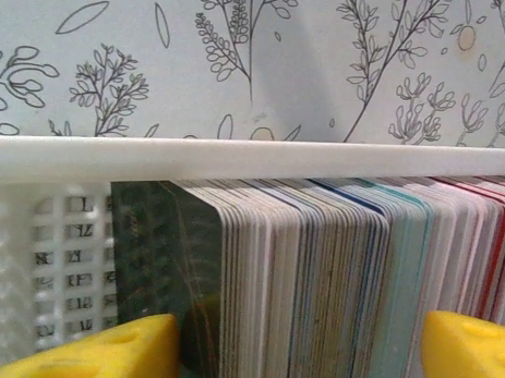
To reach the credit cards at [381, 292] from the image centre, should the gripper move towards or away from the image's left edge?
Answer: Away from
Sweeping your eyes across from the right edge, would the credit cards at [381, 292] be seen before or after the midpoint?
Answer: Before
